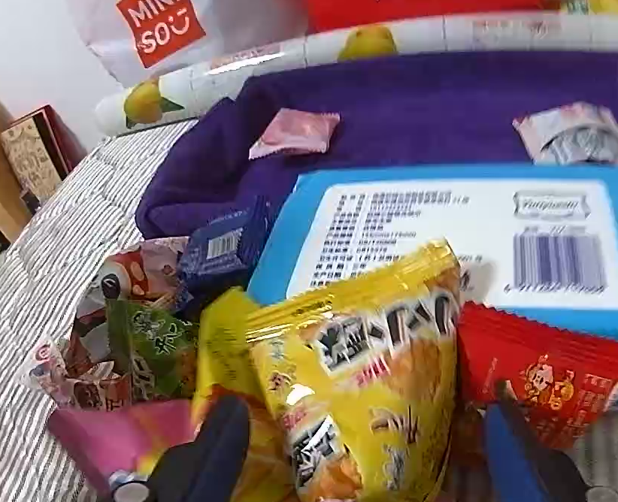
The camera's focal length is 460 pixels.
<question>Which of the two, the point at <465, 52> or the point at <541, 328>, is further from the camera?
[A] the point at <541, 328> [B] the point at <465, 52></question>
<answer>[B]</answer>
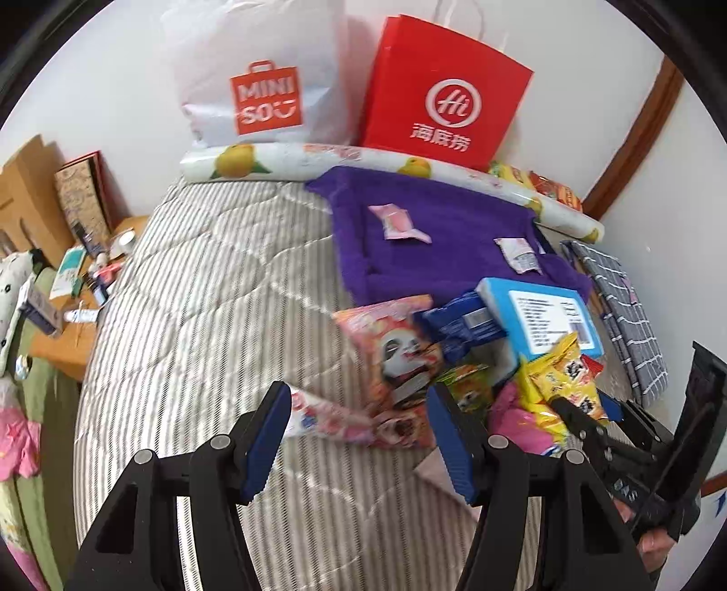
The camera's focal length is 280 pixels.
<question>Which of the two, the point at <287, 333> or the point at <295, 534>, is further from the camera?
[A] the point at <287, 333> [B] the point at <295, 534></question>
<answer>[A]</answer>
